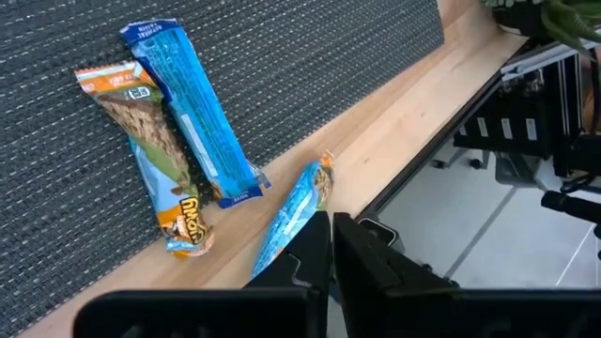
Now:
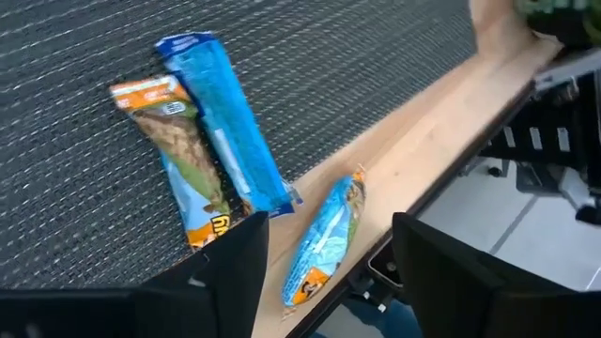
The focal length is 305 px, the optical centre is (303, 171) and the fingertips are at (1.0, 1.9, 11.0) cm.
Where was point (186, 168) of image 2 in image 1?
[153, 151]
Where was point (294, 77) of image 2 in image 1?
[261, 65]
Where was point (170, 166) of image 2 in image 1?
[137, 150]
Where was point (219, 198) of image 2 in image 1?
[187, 181]
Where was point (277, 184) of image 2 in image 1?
[244, 168]
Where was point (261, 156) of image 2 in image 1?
[227, 141]
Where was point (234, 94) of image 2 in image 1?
[198, 81]
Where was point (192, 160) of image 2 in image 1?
[159, 143]
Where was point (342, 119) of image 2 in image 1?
[310, 107]
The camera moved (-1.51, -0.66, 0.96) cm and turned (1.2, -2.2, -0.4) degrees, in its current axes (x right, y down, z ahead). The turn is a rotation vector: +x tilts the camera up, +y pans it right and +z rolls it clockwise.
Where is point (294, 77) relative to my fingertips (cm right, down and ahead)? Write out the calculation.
Same point in image 1: (261, 65)
Lens distortion: small
Corrected for the turn = (261, 65) rotated by (-1.2, 2.2, 0.4) degrees = (274, 72)
Disparity in x = 274 - 294 = -20 px
Pixels from centre = 274 - 303 = -29 px
Depth = (focal length * move right - pixels from centre * move ahead) / disparity = (305 * (-1.51) - (-29) * 0.96) / (-20) = (-460.55 - (-27.84)) / (-20) = -432.71 / (-20) = 21.6 cm
Right of the camera = (x - centre x) * depth / focal length = (294 - 303) * 21.6 / 305 = -0.6 cm
Down from the camera = (y - centre y) * depth / focal length = (77 - 171) * 21.6 / 305 = -6.7 cm
From the fingertips = (right, down, depth) - fingertips = (-0.6, -6.7, 21.6) - (1.0, 1.9, 11.0) = (-1.6, -8.6, 10.6) cm
Would the fingertips close on that exact spot? no
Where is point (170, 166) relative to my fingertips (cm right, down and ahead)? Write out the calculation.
Same point in image 1: (137, 150)
Lens distortion: small
Corrected for the turn = (137, 150) rotated by (-1.2, 2.2, 0.4) degrees = (152, 156)
Disparity in x = 152 - 170 = -18 px
Pixels from centre = 152 - 303 = -151 px
Depth = (focal length * move right - pixels from centre * move ahead) / disparity = (305 * (-1.51) - (-151) * 0.96) / (-18) = (-460.55 - (-144.96)) / (-18) = -315.59 / (-18) = 17.5 cm
Right of the camera = (x - centre x) * depth / focal length = (170 - 303) * 17.5 / 305 = -7.6 cm
Down from the camera = (y - centre y) * depth / focal length = (166 - 171) * 17.5 / 305 = -0.3 cm
From the fingertips = (right, down, depth) - fingertips = (-7.6, -0.3, 17.5) - (1.0, 1.9, 11.0) = (-8.6, -2.2, 6.5) cm
Would the fingertips close on that exact spot? no
